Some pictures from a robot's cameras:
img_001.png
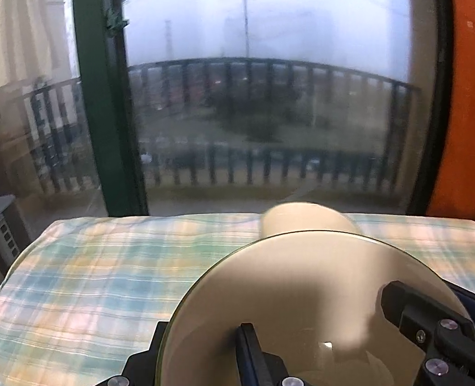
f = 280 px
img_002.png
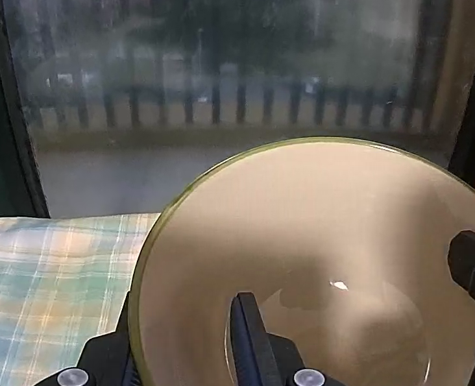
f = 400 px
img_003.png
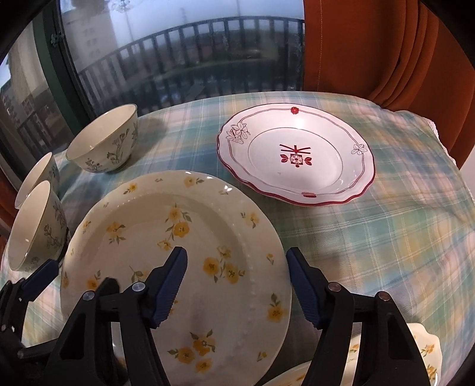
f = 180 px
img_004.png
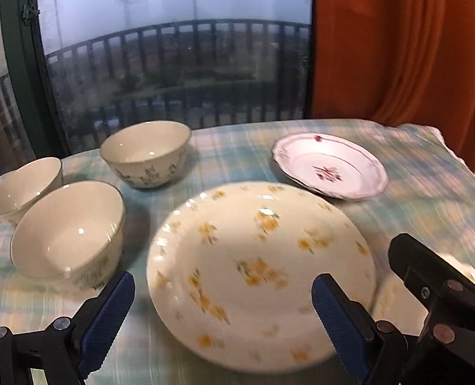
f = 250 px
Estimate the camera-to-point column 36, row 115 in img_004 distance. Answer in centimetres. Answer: 43.8
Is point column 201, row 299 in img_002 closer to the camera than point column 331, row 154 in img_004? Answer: yes
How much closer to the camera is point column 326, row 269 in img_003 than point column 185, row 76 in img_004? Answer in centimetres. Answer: 43.3
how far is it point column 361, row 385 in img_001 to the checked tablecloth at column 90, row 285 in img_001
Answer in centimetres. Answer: 32.9
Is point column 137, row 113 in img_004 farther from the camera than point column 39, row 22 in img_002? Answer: yes
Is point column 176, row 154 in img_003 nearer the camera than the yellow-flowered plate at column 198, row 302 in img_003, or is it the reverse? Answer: yellow-flowered plate at column 198, row 302 in img_003
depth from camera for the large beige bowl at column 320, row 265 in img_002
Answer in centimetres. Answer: 15.6
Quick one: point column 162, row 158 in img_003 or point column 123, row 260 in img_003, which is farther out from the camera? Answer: point column 162, row 158 in img_003
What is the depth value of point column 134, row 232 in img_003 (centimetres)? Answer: 15.3
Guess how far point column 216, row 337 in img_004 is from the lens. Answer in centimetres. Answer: 14.8
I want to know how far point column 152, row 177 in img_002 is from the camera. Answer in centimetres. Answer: 61.5
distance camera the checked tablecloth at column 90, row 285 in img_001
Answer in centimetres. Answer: 31.4
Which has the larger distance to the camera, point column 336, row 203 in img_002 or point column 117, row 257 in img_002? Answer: point column 117, row 257 in img_002
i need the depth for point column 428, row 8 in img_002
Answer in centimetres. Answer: 47.7
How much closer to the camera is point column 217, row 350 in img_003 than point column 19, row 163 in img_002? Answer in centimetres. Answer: 45.0
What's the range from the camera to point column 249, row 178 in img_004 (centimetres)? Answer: 35.2
